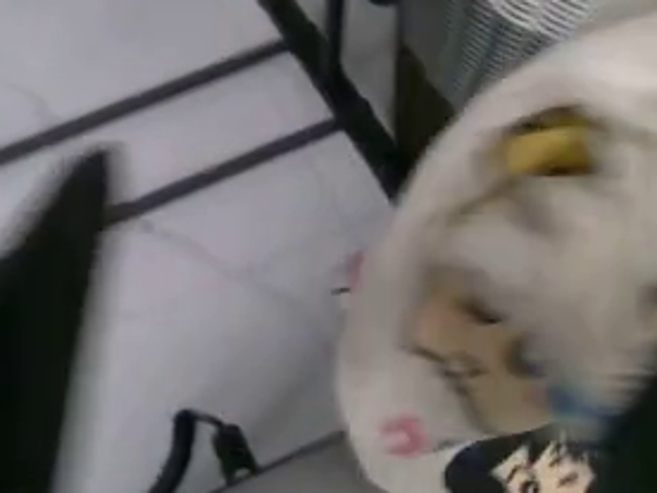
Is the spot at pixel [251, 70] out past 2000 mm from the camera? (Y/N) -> N
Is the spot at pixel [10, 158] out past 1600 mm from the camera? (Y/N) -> N
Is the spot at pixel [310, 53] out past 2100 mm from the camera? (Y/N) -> N
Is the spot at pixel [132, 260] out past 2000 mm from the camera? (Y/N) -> N
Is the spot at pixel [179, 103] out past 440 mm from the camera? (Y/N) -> Y
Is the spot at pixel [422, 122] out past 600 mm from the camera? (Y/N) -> Y
